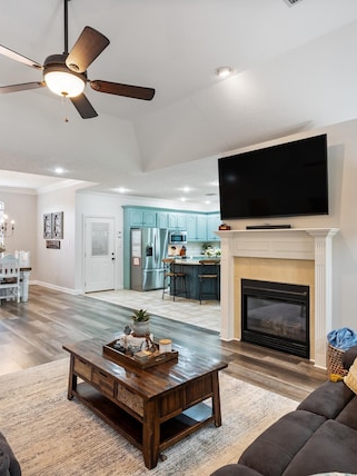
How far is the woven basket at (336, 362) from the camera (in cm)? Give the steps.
Edges: (331, 345), (334, 380)
True size ≈ 33.9 cm
Apparent size = √((334 - 331)² + (380 - 345)²) = 35 px
Focal length ≈ 310 px
Depth = focal length × true size / apparent size = 310 × 33.9 / 35 = 300.3 cm
